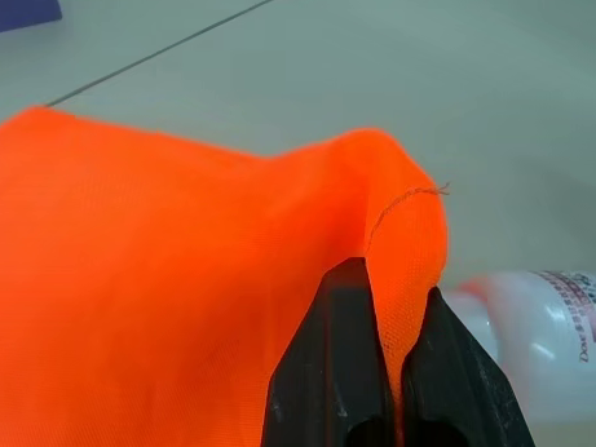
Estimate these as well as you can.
**Question:** Tell me whether point x=70, y=92 is closer to the camera than point x=563, y=341. Answer yes or no.
**Answer:** No.

**Question:** Can you measure point x=202, y=63 to point x=70, y=92? A rough figure will do.
**Answer:** 3 in.

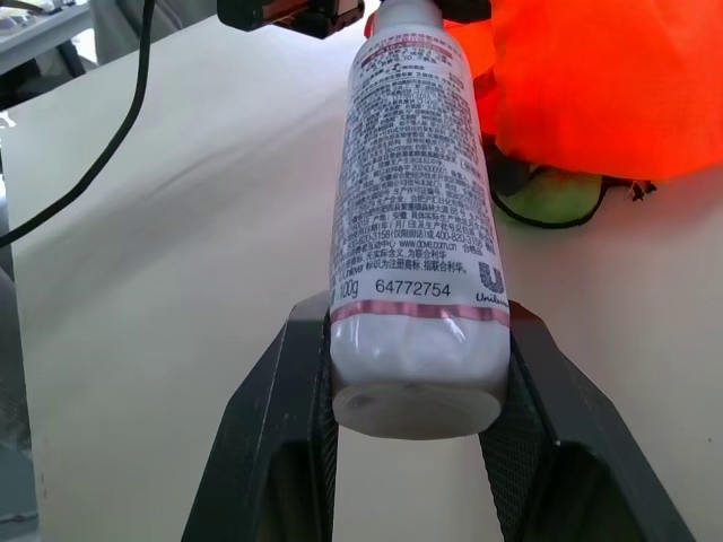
**Question:** Tell me whether point x=38, y=453 is closer to the camera than point x=304, y=315. Answer yes or no.
**Answer:** No.

**Question:** Can you measure point x=38, y=453 to point x=506, y=505? A rough figure will do.
**Answer:** 7 in.

